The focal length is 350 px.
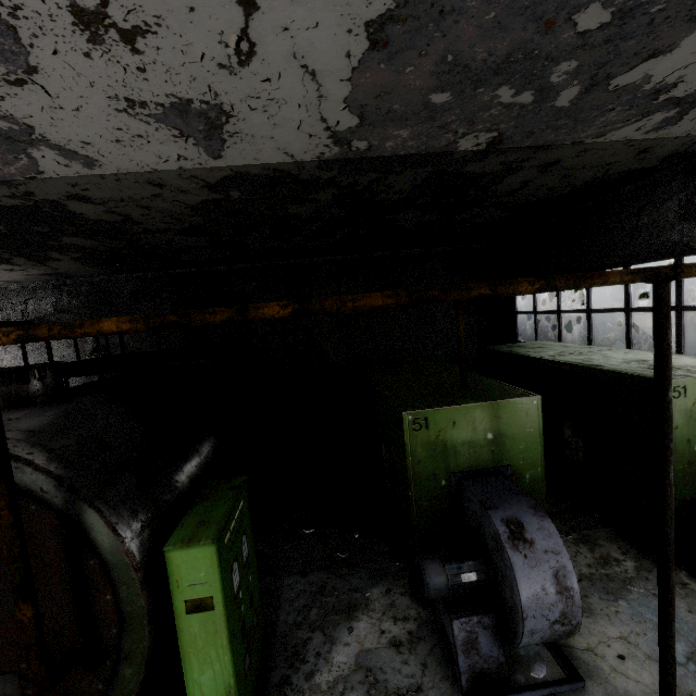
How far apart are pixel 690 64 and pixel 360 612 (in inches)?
325

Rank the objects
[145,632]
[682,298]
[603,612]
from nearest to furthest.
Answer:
[145,632] < [603,612] < [682,298]

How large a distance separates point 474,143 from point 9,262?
12770 millimetres

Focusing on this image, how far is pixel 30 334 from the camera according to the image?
99.9 inches

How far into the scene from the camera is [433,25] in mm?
3117

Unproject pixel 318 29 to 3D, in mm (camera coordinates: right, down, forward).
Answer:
(-261, -2780, 3041)

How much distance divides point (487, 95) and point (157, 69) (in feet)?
12.0

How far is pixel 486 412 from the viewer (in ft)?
16.3

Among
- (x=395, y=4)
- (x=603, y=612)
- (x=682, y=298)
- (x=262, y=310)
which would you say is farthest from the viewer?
(x=682, y=298)

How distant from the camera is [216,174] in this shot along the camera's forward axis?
5.70 m

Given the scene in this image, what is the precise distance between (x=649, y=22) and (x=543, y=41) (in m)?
0.96

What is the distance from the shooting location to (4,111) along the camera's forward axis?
3686mm

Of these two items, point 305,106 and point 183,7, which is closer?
point 183,7

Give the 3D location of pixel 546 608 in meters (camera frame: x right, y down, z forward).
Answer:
(2.05, 2.69, 3.60)

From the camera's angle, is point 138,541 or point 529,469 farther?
point 529,469

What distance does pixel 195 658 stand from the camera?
10.9 ft

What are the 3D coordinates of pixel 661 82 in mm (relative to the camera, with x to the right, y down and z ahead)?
(3909, -3313, 4336)

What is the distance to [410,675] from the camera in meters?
4.23

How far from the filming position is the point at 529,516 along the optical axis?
4.06 metres

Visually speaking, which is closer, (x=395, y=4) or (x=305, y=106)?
(x=395, y=4)

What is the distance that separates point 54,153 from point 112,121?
1.28 m

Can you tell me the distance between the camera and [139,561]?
321 cm

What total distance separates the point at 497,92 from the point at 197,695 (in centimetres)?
727
